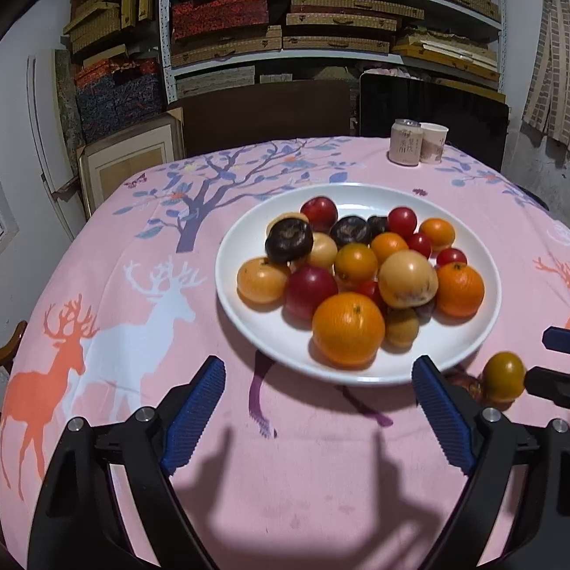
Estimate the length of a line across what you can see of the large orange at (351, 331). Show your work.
Physical size ≈ 4.7 cm
Endpoints: (311, 331), (385, 331)
Size in pixels = 385 - 311 = 74 px
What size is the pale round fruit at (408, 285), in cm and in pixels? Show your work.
Physical size ≈ 3.9 cm
Endpoints: (401, 250), (413, 308)
Size in pixels = sqrt((413 - 401)^2 + (308 - 250)^2) = 59 px
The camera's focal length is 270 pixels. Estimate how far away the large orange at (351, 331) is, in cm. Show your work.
Distance = focal length * physical size / size in pixels = 270 * 4.7 / 74 = 17.1 cm
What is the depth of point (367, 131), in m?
1.15
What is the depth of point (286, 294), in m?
0.19
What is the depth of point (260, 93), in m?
1.01
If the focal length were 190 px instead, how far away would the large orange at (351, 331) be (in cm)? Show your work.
Distance = focal length * physical size / size in pixels = 190 * 4.7 / 74 = 12.1 cm
